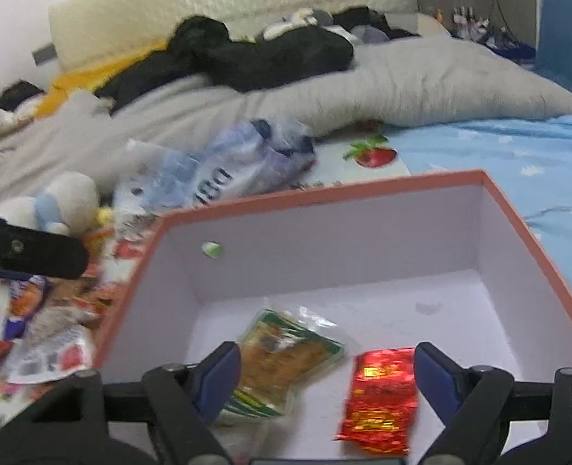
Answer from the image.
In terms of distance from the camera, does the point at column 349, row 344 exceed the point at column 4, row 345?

No

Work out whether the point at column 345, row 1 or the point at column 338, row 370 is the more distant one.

point at column 345, row 1

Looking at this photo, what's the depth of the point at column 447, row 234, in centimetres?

36.4

